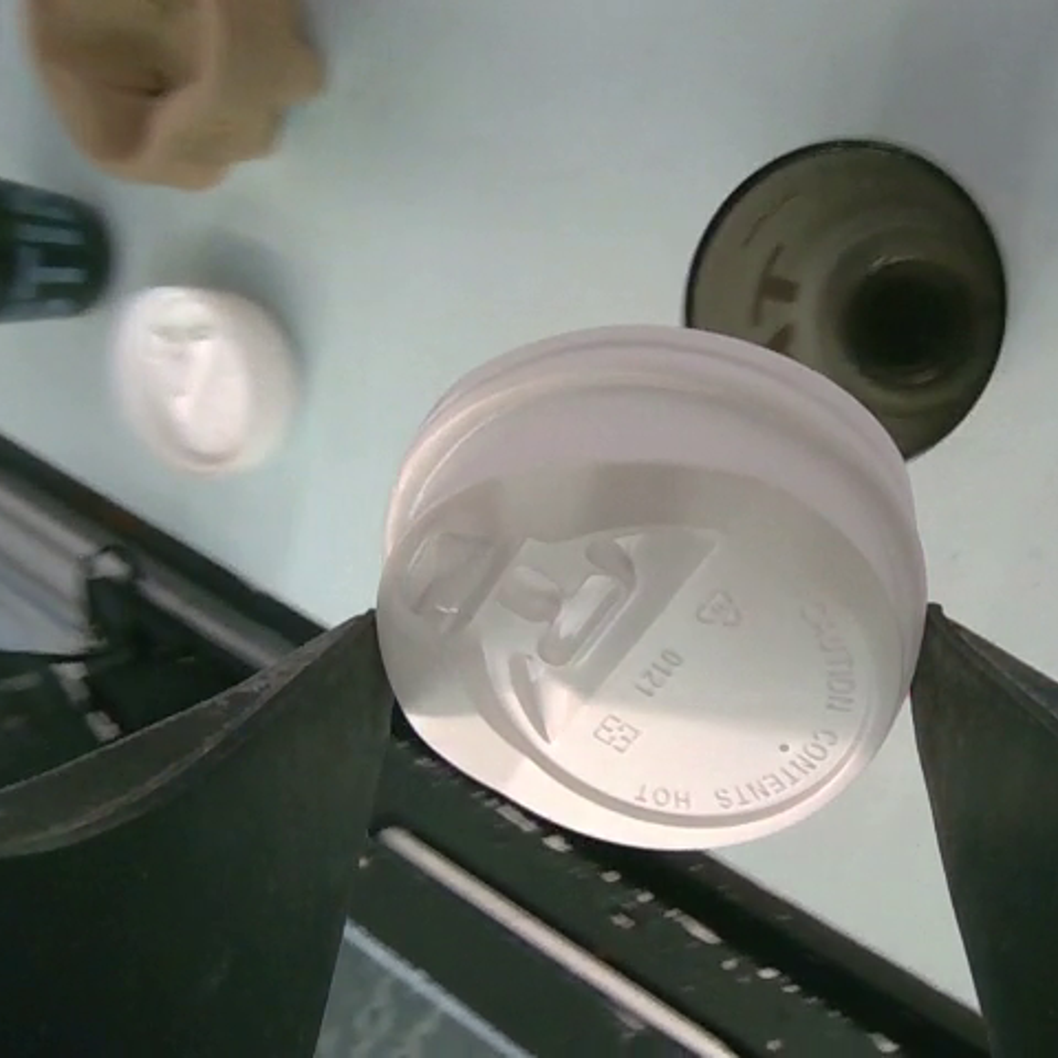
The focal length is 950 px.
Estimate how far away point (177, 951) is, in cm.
8.2
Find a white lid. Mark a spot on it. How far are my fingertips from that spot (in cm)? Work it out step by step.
Where the fingertips would meet: at (650, 637), depth ≈ 14.9 cm
White lid: at (655, 574), depth ≈ 13.0 cm
Forward = object depth - fingertip depth = 13.0 - 14.9 = -1.9 cm
Right of the fingertips ≈ 0.1 cm
Down from the fingertips ≈ -1.1 cm
Total distance = √(forward² + right² + down²) = √((-1.9)² + 0.1² + (-1.1)²) = 2.2 cm
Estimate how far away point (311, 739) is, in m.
0.112
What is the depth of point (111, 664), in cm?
50.8
